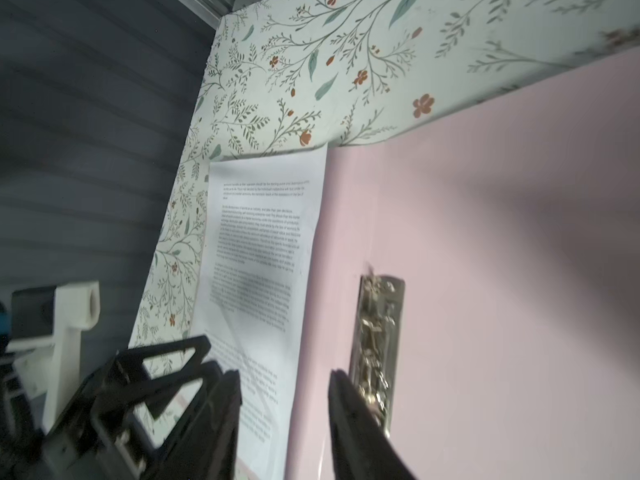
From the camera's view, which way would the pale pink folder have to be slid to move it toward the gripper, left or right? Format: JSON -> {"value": "left"}
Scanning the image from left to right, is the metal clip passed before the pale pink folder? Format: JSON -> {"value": "yes"}
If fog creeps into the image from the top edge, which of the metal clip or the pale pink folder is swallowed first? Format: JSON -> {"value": "the pale pink folder"}
